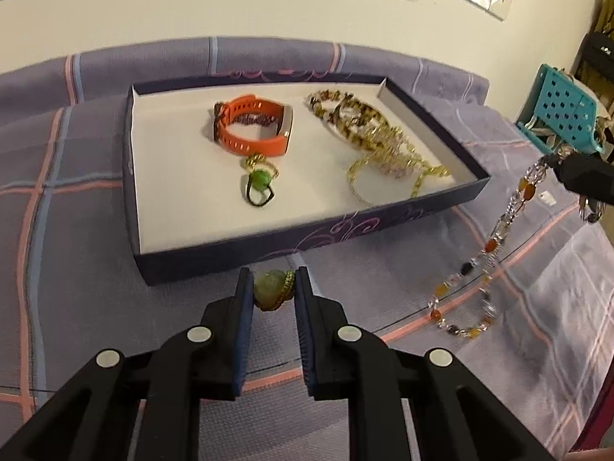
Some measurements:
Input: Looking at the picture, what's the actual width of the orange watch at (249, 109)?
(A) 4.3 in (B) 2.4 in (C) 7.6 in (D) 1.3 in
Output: (B)
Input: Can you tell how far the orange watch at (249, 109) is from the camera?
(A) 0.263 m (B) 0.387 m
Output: (A)
